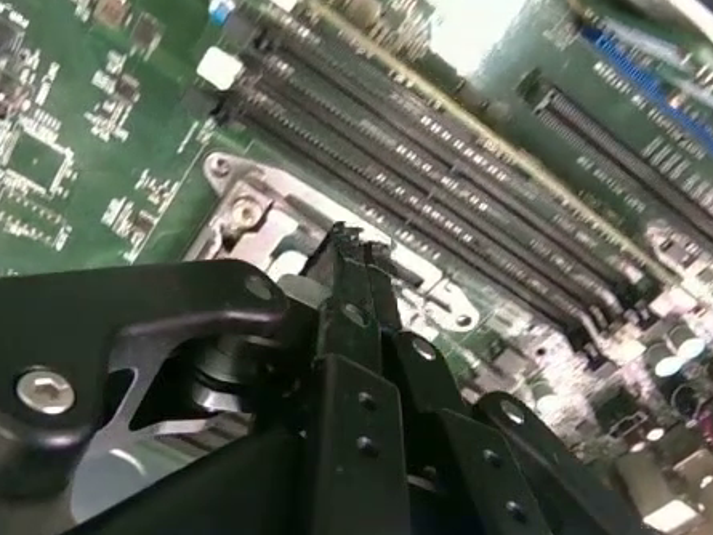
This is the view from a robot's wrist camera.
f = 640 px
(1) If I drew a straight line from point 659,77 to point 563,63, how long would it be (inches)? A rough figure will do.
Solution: 1
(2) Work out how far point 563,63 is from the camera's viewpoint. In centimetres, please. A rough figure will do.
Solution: 17
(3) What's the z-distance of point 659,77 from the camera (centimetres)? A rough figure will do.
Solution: 16
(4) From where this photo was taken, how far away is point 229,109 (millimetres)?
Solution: 163
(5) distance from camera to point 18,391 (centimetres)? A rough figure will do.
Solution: 6
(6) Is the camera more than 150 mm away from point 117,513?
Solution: Nope.
